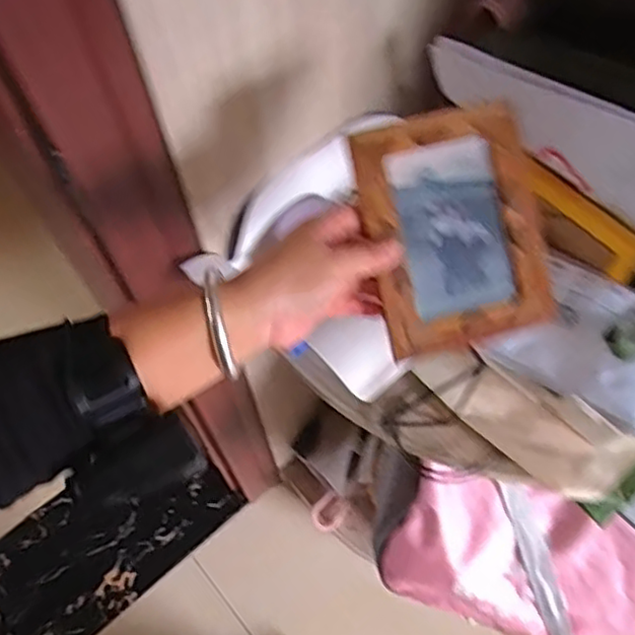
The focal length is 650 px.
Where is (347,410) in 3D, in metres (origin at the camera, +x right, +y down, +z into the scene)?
(0.031, 0.096, 0.677)

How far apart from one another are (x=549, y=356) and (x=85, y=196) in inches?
16.91

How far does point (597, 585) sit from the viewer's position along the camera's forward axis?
2.405 ft

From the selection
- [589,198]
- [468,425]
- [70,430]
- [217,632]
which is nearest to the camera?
[70,430]

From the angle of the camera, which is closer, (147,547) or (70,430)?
(70,430)

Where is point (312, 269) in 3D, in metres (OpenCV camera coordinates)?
(-0.003, -0.029, 0.390)

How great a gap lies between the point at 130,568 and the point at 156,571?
0.183ft

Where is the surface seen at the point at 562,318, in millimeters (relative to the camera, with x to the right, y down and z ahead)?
(226, 0, 602)

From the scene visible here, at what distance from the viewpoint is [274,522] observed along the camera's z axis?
128.8 cm

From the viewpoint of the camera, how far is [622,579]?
0.73 metres

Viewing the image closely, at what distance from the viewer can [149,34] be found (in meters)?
0.46

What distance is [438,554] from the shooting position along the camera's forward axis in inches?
28.63

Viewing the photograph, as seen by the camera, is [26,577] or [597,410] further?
[26,577]

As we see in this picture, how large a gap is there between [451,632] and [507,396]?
2.480 feet

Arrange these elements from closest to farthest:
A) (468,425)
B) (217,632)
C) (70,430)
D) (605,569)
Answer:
(70,430) → (468,425) → (605,569) → (217,632)

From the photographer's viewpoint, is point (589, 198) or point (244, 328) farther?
point (589, 198)

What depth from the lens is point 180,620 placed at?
1.23 m

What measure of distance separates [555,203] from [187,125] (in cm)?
33.3

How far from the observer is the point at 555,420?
2.064 feet

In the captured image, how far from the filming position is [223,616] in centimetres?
123.1

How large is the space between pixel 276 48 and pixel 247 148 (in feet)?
0.31

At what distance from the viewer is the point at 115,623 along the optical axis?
1225 mm

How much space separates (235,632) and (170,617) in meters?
0.13
